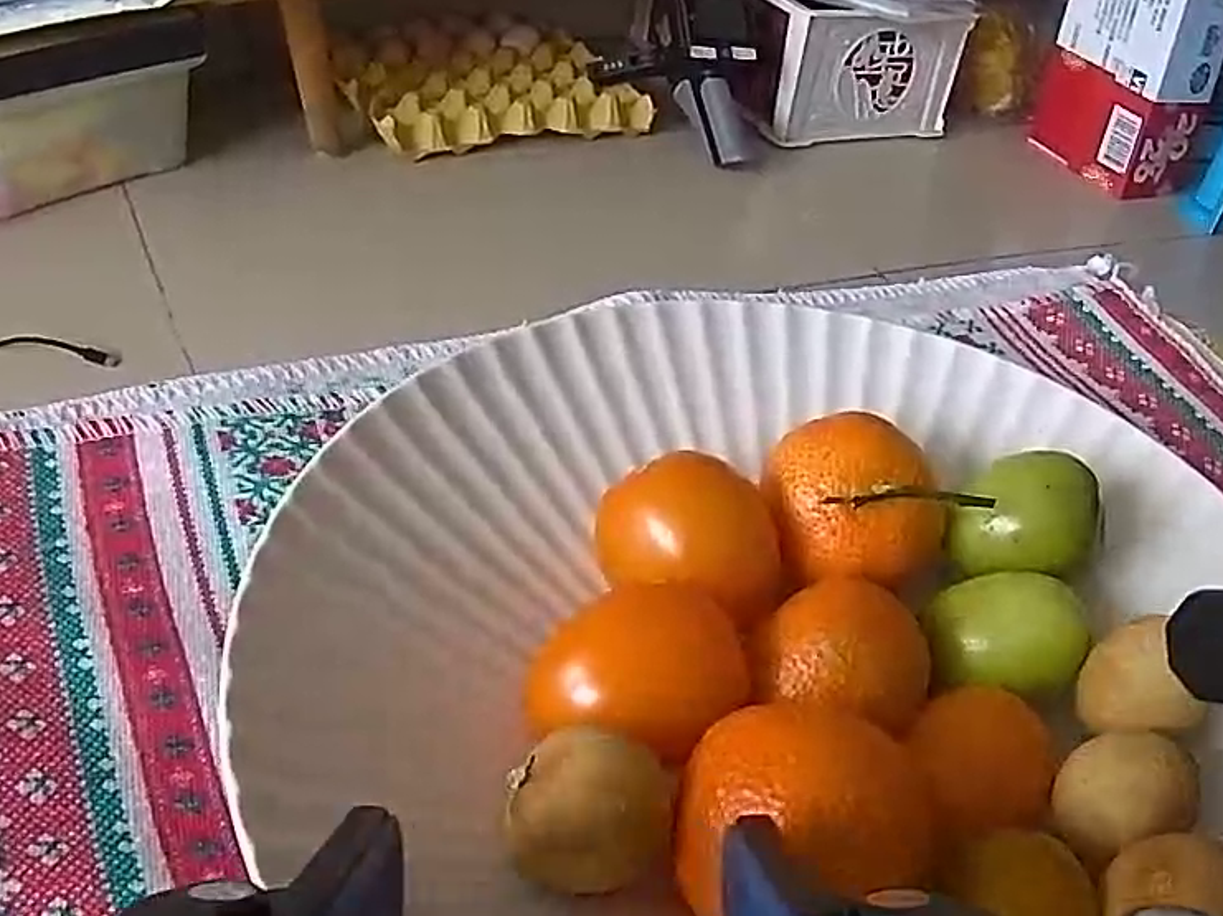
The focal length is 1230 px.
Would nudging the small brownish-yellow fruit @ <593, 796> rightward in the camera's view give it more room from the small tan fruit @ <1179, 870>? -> no
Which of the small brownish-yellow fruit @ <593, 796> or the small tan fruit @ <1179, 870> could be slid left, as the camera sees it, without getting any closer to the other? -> the small brownish-yellow fruit
